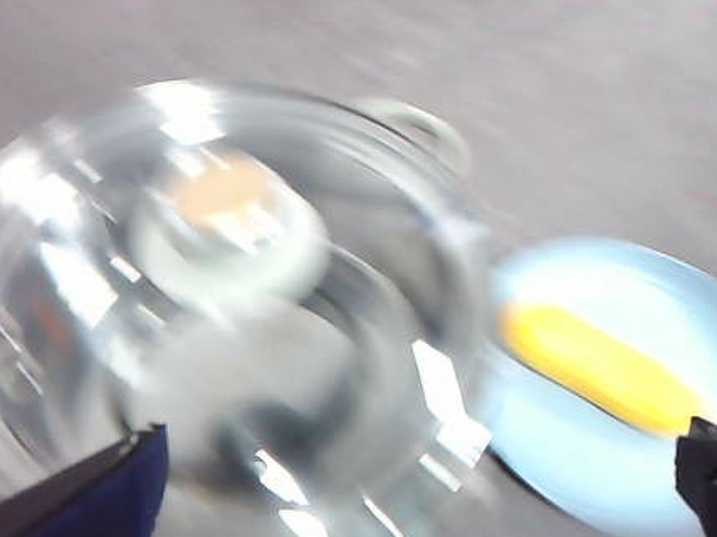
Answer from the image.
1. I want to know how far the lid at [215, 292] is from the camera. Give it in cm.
30.8 cm
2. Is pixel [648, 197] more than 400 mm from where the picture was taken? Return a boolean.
true
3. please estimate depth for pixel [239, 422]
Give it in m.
0.412 m
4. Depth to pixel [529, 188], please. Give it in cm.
56.1 cm
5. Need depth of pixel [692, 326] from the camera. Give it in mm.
486 mm
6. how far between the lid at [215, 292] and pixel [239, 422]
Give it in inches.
5.0 in
